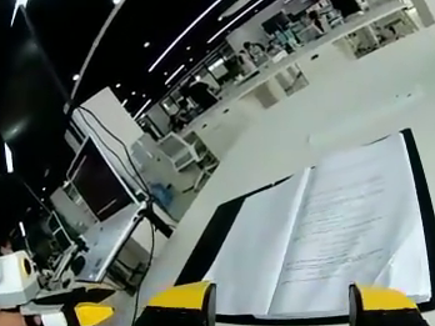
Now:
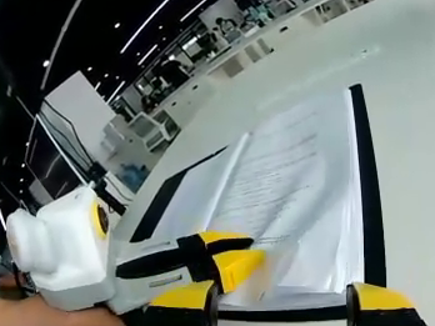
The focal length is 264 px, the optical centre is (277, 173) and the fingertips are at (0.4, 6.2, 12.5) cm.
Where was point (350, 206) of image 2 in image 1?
[418, 234]
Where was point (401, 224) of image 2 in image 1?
out of view
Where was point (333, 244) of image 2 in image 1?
[417, 264]
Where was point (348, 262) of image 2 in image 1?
[422, 276]
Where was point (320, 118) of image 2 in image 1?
[380, 159]
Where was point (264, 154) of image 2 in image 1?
[332, 188]
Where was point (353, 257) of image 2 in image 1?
[424, 272]
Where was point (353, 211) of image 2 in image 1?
[420, 238]
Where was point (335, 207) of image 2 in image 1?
[410, 235]
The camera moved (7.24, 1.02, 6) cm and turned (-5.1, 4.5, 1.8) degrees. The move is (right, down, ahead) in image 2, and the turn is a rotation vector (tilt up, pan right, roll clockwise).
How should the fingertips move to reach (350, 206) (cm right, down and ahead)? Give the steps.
Same point in image 1: (418, 234)
Lens distortion: too large to triangulate
Depth by eye ≈ 20.1 cm
Right of the camera ≈ 5.8 cm
Down from the camera ≈ 2.6 cm
Offset = (right, down, depth) - fingertips = (5.8, 2.6, 20.1) - (0.4, 6.2, 12.5) = (5.4, -3.6, 7.6) cm
Between the fingers? no
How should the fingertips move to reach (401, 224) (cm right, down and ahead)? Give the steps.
Same point in image 1: out of view, so can't triangulate
Depth by eye ≈ 17.3 cm
Right of the camera ≈ 9.0 cm
Down from the camera ≈ 3.7 cm
Offset = (right, down, depth) - fingertips = (9.0, 3.7, 17.3) - (0.4, 6.2, 12.5) = (8.6, -2.5, 4.8) cm
Between the fingers? no
